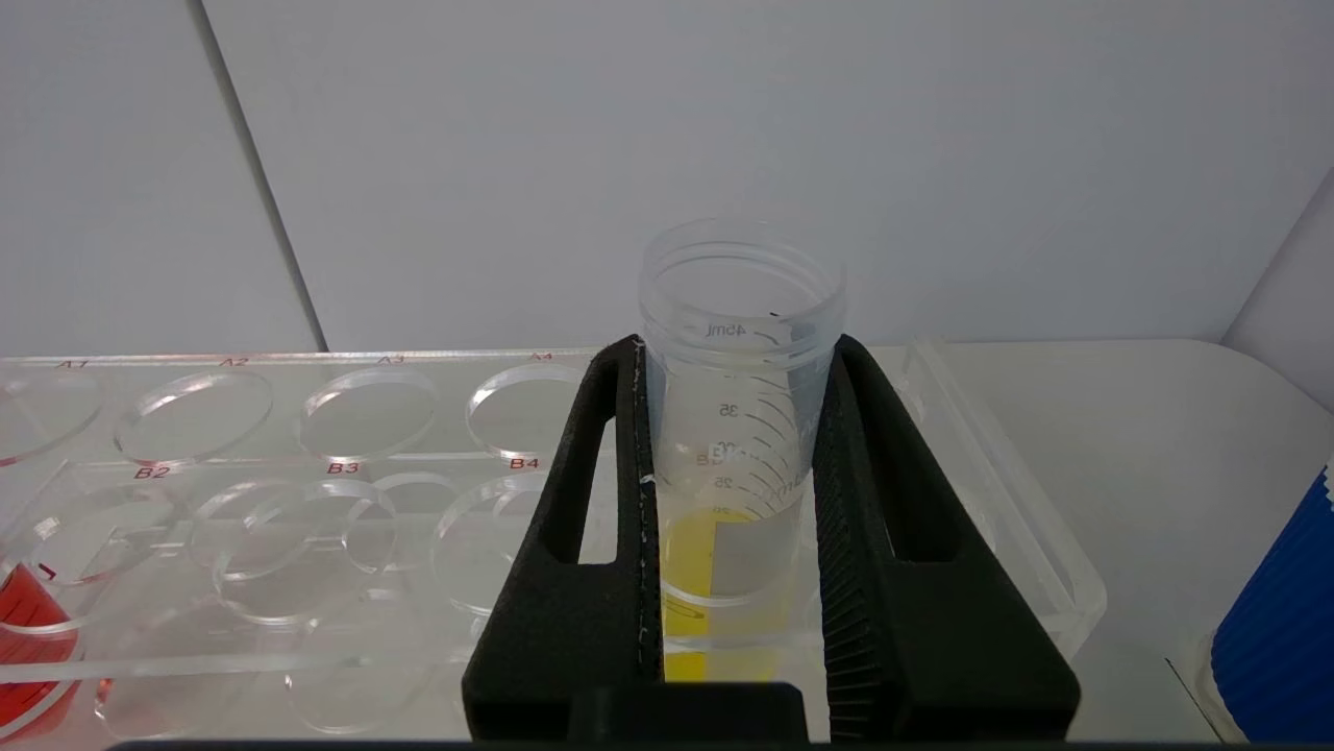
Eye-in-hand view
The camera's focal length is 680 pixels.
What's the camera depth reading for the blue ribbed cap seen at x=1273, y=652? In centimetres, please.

~14.8 centimetres

